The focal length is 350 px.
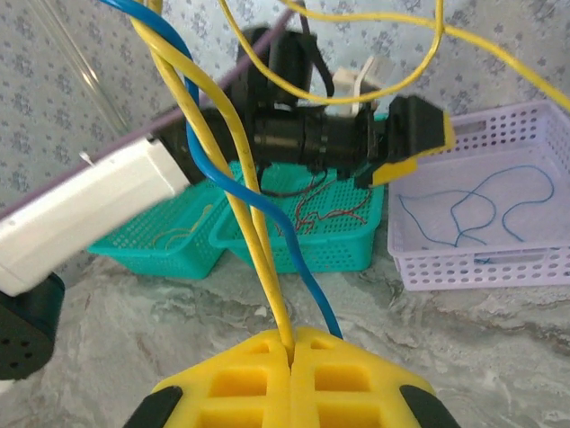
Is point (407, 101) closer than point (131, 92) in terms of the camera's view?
Yes

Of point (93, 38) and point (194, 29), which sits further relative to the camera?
point (93, 38)

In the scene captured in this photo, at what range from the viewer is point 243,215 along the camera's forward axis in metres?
0.082

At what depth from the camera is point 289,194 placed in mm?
742

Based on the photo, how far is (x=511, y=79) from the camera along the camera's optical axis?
571 mm

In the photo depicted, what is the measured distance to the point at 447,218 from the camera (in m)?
0.545

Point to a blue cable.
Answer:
[303,272]

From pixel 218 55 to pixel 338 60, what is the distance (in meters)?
0.261

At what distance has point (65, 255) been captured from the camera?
303mm

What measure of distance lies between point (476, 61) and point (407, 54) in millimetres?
110

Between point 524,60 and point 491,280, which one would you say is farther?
point 524,60

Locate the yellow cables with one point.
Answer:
(252,223)

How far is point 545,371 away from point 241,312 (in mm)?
381

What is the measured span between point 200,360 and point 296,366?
47.7 centimetres

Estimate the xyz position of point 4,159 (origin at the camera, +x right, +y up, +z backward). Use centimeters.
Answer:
(-59.6, 11.6, -74.2)

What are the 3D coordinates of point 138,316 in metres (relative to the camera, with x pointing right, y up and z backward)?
(-0.259, -0.181, -0.620)

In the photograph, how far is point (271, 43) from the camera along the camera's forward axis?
11.82 inches

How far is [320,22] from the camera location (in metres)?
0.624

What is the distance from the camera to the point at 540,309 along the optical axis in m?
0.388
